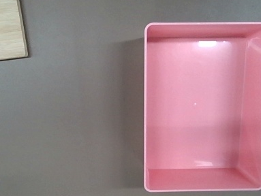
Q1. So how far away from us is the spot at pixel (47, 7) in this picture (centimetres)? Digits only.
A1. 57.0

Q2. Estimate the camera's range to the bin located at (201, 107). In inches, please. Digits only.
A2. 23.6

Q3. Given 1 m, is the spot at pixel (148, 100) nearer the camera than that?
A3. yes

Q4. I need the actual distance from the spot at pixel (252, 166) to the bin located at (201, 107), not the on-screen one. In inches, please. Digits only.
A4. 6.5

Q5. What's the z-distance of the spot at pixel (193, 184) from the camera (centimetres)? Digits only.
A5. 53.0

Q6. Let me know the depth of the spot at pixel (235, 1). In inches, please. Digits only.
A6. 22.9

